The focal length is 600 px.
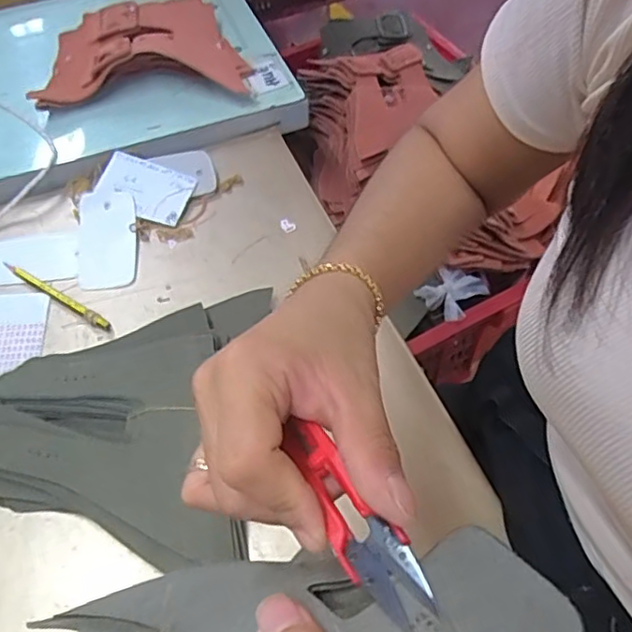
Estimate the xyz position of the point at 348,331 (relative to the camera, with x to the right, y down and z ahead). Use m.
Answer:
(0.013, 0.006, 0.243)

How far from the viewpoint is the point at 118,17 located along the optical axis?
2.146 feet

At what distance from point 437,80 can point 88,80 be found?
55.2cm

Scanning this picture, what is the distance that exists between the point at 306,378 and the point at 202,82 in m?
0.519

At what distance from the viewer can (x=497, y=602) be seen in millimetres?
174

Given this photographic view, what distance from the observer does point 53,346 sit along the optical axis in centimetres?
50.3

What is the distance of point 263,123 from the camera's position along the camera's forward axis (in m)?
0.638

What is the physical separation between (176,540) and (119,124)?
16.87 inches

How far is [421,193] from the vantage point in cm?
35.5

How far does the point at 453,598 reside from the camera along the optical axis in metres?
0.179

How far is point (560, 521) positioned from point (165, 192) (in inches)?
17.22

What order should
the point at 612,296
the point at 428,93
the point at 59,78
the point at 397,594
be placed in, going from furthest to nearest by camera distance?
the point at 428,93 → the point at 59,78 → the point at 612,296 → the point at 397,594

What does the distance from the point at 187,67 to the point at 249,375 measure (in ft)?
1.743

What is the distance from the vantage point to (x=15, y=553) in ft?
1.369

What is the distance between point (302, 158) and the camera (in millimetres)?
848

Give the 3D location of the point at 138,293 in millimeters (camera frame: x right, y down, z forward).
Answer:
(-159, -20, 528)

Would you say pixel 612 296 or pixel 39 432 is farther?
pixel 39 432

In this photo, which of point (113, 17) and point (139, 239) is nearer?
point (139, 239)

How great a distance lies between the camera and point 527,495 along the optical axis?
1.368 feet

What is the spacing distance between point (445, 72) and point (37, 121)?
0.620 m

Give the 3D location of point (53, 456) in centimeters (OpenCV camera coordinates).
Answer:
(-18.3, 9.7, 41.2)

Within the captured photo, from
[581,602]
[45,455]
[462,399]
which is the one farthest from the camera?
[462,399]

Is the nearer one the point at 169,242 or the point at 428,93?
the point at 169,242
